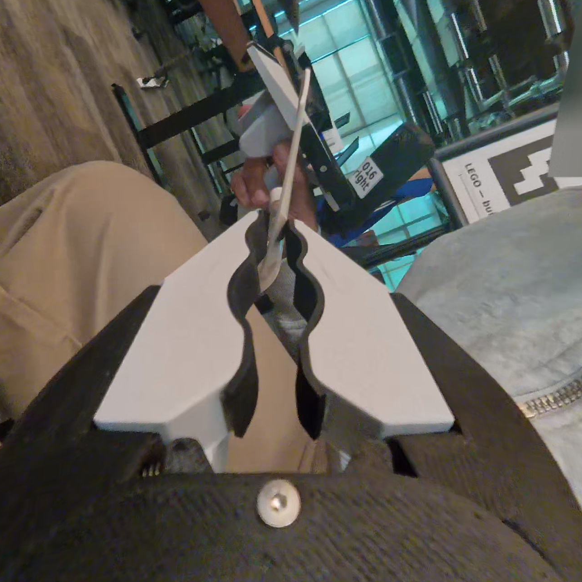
What's the z-distance of pixel (42, 9) from the camera?
Answer: 130.4 centimeters
What's the z-distance of pixel (237, 362) from the camera?
Answer: 7.6 centimeters
What's the z-distance of pixel (470, 230) from the camera?
Answer: 35.0 centimeters
